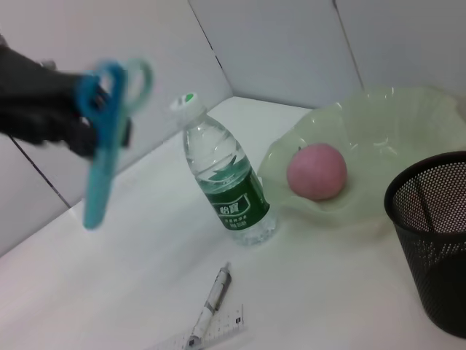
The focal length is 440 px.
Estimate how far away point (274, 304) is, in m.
0.414
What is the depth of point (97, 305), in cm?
53.9
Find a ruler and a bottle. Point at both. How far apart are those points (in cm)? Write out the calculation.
Ruler: pixel (227, 322), depth ≈ 42.2 cm
Bottle: pixel (220, 168), depth ≈ 44.7 cm
Offset in the image plane ≈ 14.8 cm
Depth offset = 44.7 − 42.2 = 2.5 cm
Distance = √(offset in the image plane² + depth offset²) = √(14.8² + 2.5²) = 15.0 cm
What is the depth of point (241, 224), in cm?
47.7
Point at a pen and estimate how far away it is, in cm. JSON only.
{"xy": [222, 282], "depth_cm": 45.8}
